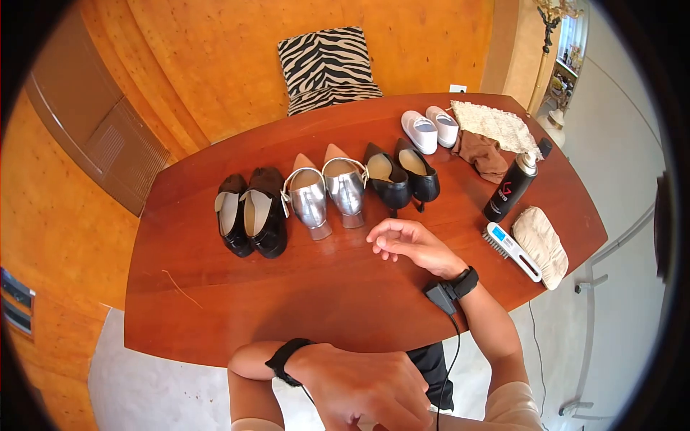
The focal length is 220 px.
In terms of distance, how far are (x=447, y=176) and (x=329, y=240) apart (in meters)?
0.33

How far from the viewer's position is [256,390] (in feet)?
0.87

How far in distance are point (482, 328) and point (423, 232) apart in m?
0.20

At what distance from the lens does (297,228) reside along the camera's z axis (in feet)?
1.59

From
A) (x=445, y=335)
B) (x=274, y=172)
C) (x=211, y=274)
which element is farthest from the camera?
(x=274, y=172)

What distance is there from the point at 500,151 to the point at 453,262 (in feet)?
1.48

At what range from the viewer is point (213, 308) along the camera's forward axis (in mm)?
420

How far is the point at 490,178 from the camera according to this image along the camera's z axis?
448 millimetres

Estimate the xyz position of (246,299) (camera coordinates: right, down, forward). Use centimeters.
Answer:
(-18.2, 15.2, 42.3)

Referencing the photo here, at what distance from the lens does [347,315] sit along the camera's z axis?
384 mm

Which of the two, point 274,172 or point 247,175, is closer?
point 274,172

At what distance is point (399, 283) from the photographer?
0.39 meters

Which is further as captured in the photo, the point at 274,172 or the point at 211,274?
the point at 274,172

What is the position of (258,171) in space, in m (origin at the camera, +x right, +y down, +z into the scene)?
(-0.193, -0.144, 0.543)

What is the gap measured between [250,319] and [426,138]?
0.58 meters

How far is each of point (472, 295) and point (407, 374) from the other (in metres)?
0.23

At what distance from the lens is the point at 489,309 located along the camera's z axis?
0.28 metres

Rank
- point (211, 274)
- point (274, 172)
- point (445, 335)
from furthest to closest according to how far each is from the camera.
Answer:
point (274, 172)
point (211, 274)
point (445, 335)

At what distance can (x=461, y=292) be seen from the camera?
11.46 inches

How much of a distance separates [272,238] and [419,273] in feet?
0.98

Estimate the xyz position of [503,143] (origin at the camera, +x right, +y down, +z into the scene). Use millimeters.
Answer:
(523, -255, 495)

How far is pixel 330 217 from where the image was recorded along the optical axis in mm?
477
